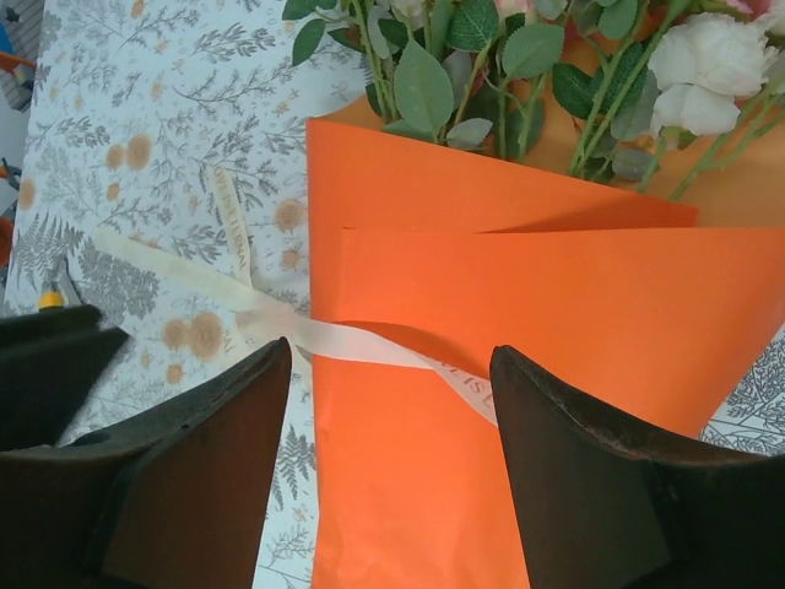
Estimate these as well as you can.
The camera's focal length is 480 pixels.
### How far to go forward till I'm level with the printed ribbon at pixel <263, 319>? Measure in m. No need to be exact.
0.17 metres

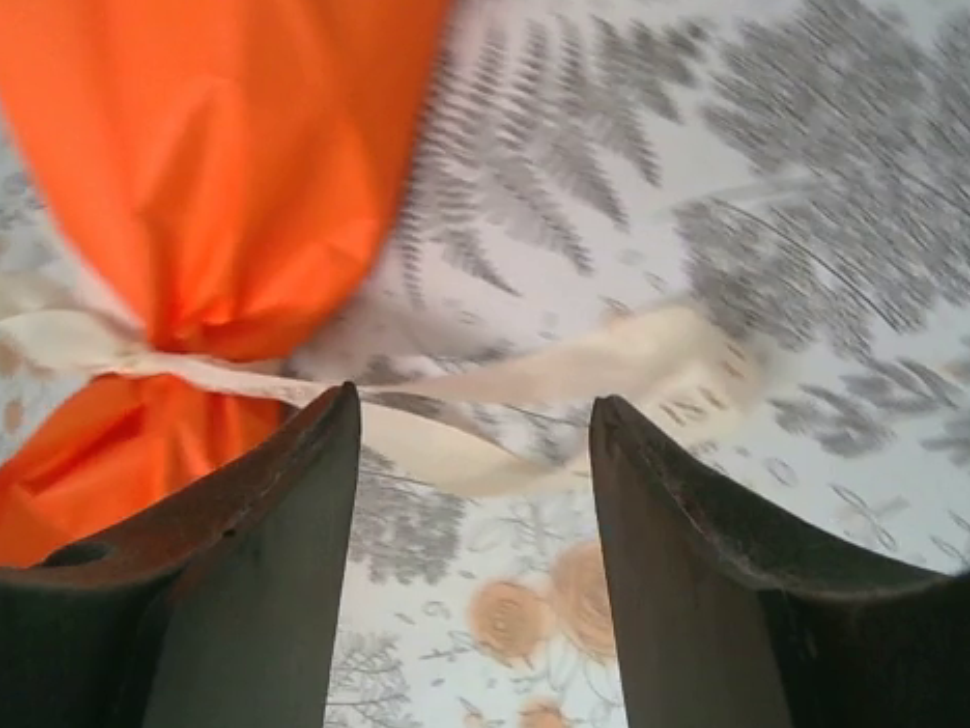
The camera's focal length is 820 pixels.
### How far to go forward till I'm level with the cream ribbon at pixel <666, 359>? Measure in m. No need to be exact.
0.07 metres

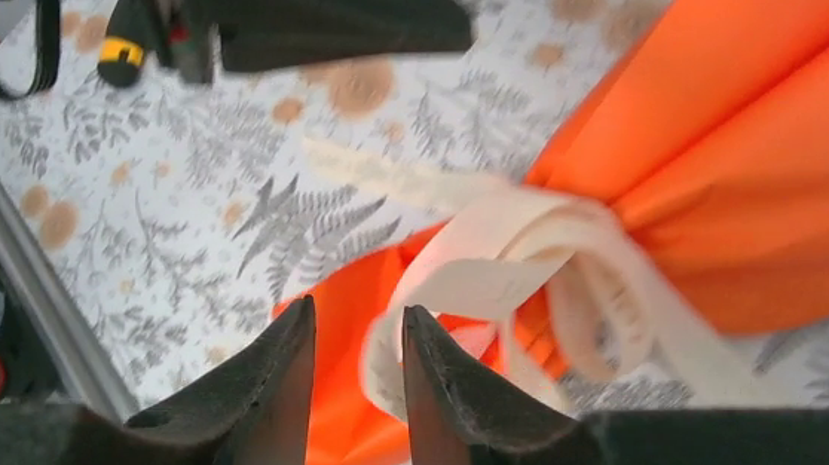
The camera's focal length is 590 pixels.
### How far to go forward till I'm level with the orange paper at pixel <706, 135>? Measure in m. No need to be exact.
0.10 metres

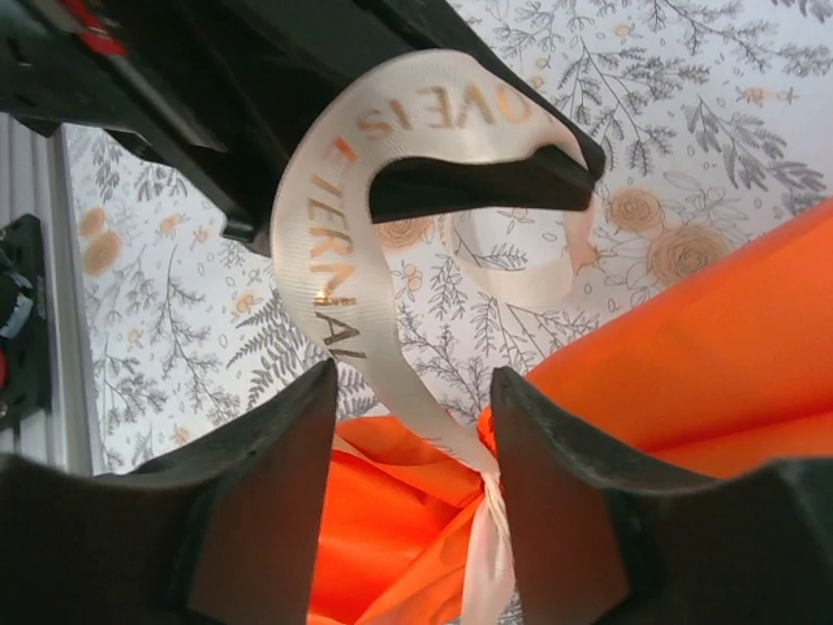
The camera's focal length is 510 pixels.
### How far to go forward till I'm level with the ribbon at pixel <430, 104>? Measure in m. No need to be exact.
0.03 metres

